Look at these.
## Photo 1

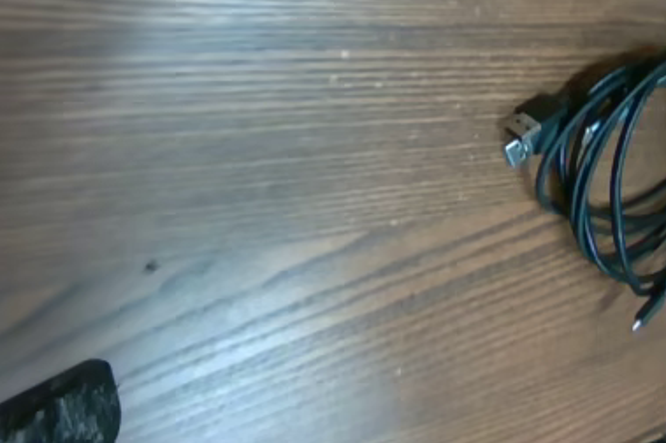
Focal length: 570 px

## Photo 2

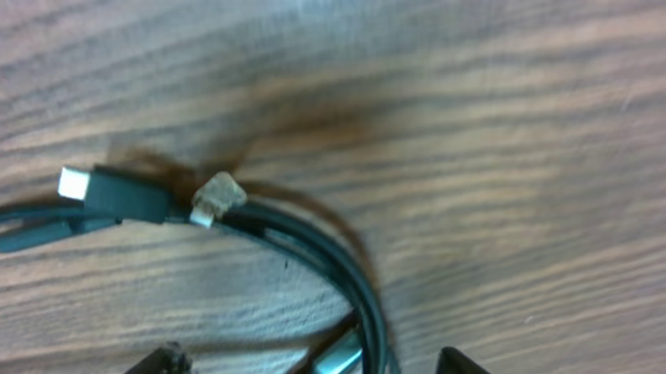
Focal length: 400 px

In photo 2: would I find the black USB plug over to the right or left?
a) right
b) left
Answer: b)
